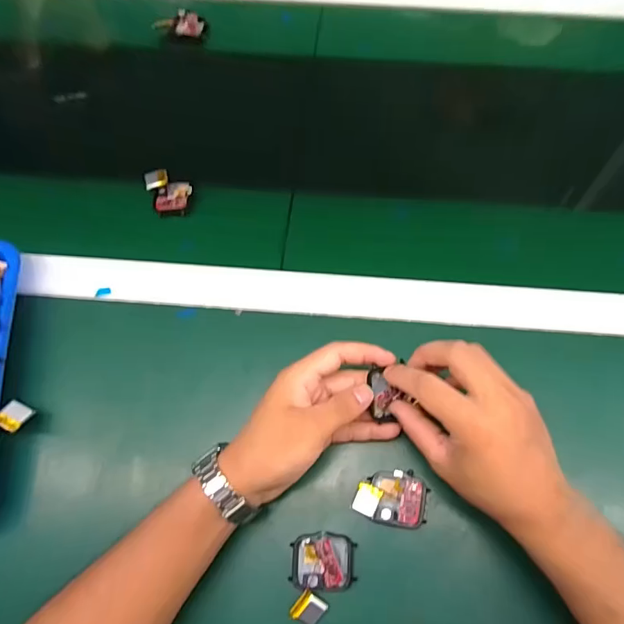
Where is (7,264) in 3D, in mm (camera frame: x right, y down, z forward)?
(-263, -39, 416)

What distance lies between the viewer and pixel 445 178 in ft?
4.272

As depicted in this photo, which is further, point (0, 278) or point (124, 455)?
point (0, 278)

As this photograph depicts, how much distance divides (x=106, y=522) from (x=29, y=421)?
0.105 meters

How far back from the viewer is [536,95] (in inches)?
42.27

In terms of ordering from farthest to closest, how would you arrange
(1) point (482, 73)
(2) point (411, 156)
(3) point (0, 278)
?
(2) point (411, 156) > (1) point (482, 73) > (3) point (0, 278)

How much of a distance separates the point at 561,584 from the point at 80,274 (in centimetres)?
46.9

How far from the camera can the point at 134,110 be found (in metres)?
1.113

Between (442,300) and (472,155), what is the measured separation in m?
1.005

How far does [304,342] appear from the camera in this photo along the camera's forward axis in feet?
1.304

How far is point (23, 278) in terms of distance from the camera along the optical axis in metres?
0.423

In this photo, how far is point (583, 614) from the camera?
24.2 centimetres

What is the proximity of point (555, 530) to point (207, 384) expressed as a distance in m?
0.284

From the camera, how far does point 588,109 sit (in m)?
1.008

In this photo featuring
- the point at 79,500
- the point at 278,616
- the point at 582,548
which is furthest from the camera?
the point at 79,500

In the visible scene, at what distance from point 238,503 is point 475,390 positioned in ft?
0.564

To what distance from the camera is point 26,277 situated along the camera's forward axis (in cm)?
42.5

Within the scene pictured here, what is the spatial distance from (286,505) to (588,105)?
3.770 feet

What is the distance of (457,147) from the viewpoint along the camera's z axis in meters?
1.246

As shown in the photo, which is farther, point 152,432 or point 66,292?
point 66,292

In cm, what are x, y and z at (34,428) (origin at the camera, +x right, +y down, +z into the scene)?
(-22.8, 9.9, 38.3)

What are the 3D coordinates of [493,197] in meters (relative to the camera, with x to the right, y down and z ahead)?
(0.538, -0.331, 1.255)

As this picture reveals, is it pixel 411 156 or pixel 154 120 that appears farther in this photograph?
pixel 411 156
